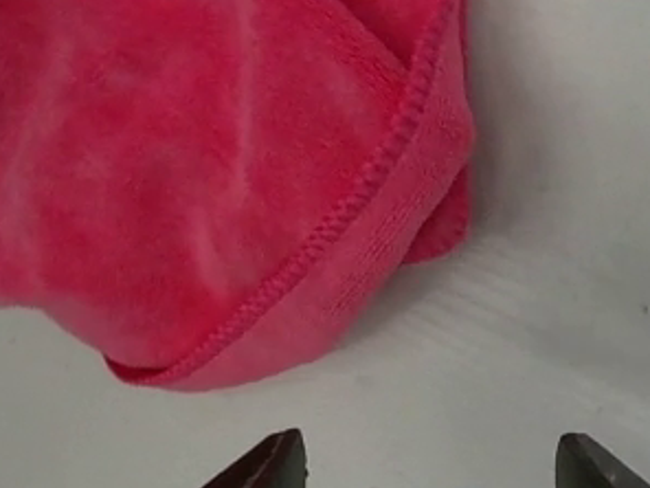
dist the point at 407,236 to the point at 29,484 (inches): 7.8
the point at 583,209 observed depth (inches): 8.6
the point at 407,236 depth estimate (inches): 8.4
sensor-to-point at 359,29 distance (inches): 8.4
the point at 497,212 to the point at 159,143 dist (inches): 3.6
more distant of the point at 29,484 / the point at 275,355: point at 29,484
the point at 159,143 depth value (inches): 9.5
